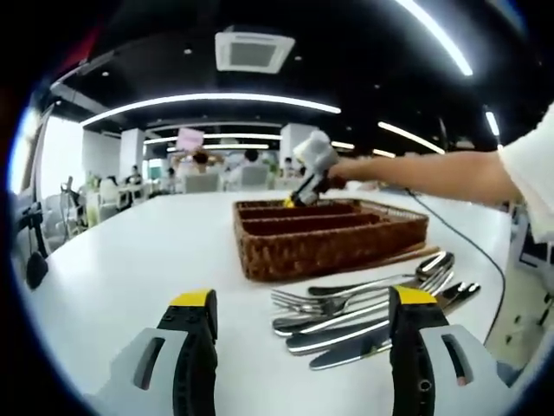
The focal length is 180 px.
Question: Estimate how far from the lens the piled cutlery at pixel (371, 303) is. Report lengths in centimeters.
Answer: 14.8 centimeters

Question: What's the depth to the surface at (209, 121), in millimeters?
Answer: 3997 millimeters

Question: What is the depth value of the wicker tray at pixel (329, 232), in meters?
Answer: 0.206 meters

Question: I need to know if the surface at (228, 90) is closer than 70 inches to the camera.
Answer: nope

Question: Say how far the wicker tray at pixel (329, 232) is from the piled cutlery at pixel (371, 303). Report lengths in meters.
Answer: 0.092 meters

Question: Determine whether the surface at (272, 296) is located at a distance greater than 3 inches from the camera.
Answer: yep

